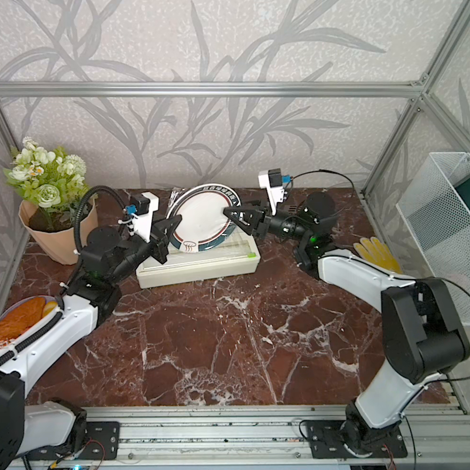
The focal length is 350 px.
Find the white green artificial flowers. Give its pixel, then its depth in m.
(48, 179), 0.869 m
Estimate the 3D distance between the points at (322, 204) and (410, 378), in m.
0.323
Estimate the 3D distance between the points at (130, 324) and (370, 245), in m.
0.765
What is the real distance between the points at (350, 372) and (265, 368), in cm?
20.7
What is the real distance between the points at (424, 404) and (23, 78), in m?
1.286
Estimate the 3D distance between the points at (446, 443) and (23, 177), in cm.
112.1
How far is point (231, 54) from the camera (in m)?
0.916
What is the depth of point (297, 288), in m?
0.991
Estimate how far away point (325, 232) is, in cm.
70.1
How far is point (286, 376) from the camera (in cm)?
84.2
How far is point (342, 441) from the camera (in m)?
0.743
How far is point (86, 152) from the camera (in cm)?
115.5
